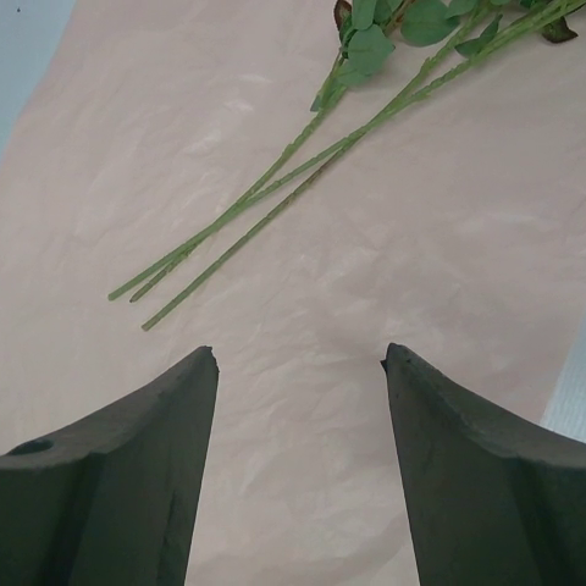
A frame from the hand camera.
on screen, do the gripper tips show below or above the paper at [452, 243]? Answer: Below.
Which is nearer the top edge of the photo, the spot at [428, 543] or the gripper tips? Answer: The gripper tips.
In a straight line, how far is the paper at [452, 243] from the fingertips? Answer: About 212 mm.
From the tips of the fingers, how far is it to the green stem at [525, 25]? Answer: About 306 mm.
